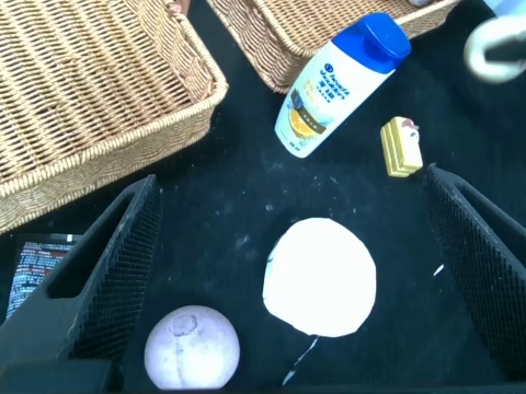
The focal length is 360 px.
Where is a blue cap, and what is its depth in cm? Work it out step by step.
Pixel: (373, 42)
Edge pixels: (354, 22), (398, 63)
Apparent size = sqrt((398 - 354)**2 + (63 - 22)**2) = 60 px
Real size ~ 4.6 cm
Depth = focal length * real size / apparent size = 360 * 4.6 / 60 = 27.6 cm
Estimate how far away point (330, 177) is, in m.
0.397
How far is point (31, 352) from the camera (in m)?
0.065
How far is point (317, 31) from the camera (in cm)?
46.5
